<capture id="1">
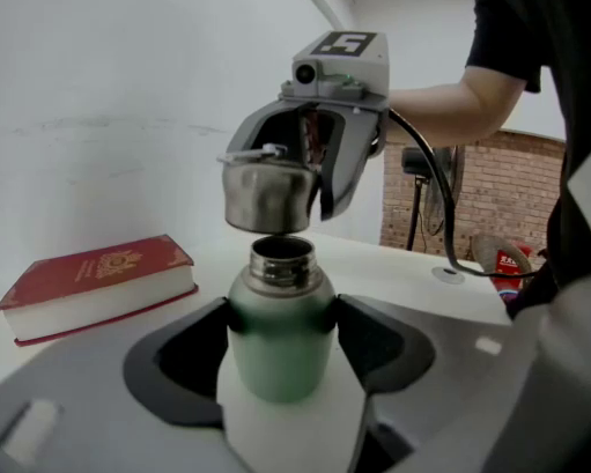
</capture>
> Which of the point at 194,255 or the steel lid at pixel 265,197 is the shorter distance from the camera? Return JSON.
{"answer": "steel lid at pixel 265,197"}
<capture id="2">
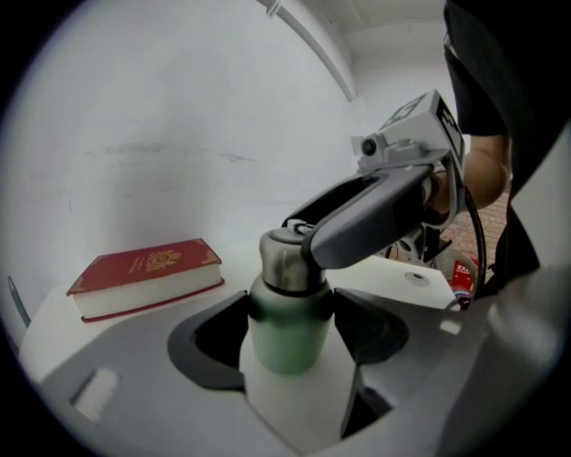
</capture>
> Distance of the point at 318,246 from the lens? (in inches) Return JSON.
{"answer_in": 2.5}
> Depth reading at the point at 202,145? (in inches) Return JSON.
{"answer_in": 12.2}
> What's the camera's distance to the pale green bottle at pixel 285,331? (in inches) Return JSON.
{"answer_in": 3.6}
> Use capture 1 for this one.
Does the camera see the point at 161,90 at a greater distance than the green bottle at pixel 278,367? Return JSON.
{"answer": true}
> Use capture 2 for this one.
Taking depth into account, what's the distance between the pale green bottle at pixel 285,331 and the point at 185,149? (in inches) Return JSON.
{"answer_in": 17.2}
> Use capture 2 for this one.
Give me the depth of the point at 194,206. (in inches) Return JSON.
{"answer_in": 13.0}
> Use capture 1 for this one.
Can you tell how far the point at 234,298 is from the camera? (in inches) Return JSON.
{"answer_in": 3.1}
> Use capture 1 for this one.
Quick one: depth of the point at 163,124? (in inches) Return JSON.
{"answer_in": 10.4}
